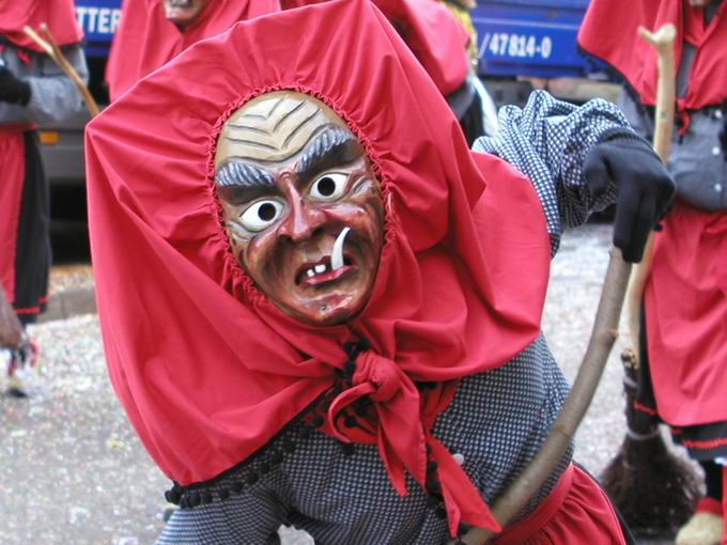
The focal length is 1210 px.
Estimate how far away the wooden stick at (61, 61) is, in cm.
464.5
